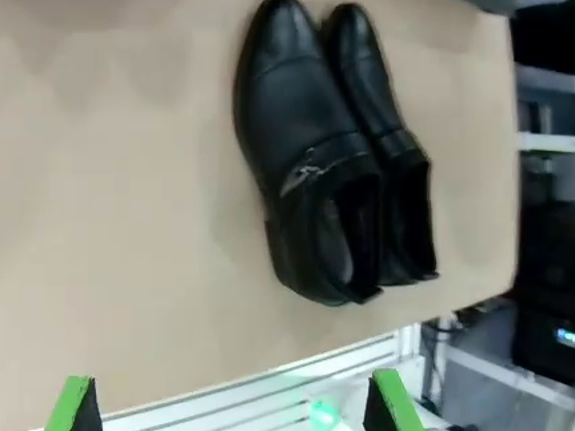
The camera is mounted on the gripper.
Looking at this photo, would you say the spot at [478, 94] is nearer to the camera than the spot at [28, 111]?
nope
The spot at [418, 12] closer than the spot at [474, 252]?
yep
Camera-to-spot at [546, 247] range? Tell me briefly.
62.1 inches or so.
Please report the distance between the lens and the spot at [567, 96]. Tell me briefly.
Close to 79.8 inches.
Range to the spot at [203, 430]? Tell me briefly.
Approximately 23.0 inches.
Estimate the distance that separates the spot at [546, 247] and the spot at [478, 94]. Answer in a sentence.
I get 47.6 inches.
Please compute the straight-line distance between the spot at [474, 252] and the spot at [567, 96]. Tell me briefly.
About 74.2 inches.
